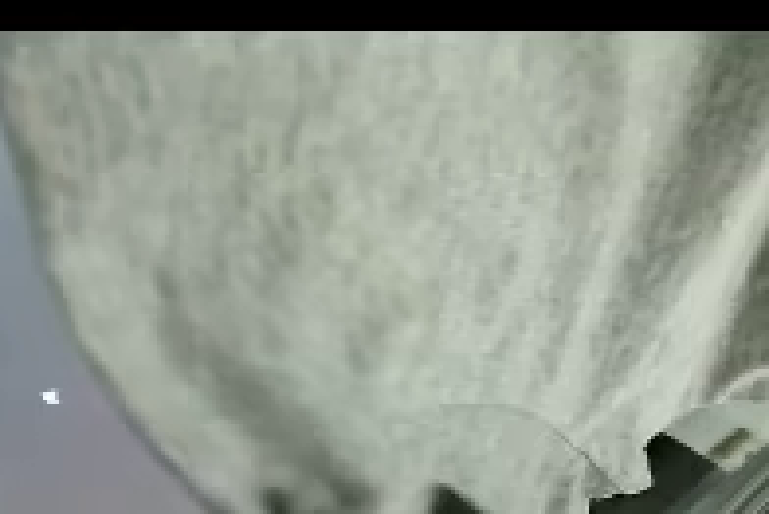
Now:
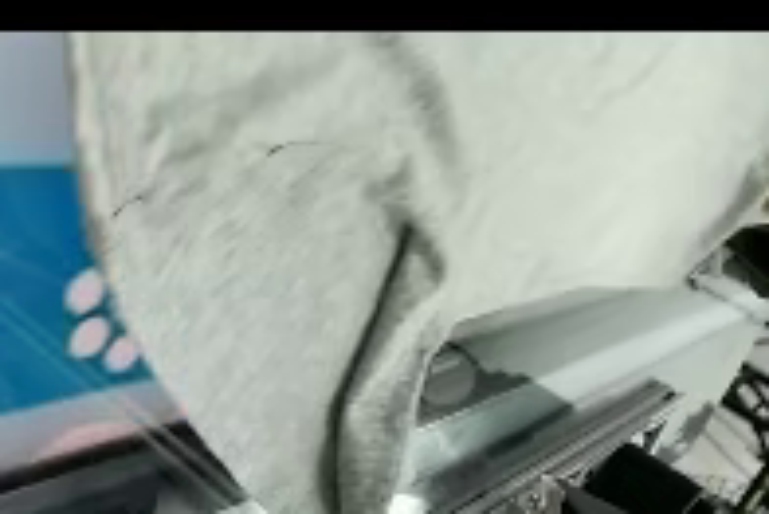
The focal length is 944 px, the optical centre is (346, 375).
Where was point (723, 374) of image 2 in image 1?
out of view
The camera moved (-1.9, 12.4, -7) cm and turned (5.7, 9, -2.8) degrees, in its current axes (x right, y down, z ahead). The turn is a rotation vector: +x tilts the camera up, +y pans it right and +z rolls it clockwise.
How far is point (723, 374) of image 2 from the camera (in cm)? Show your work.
Match in image 1: out of view, so can't triangulate
Depth by eye ≈ 114.3 cm
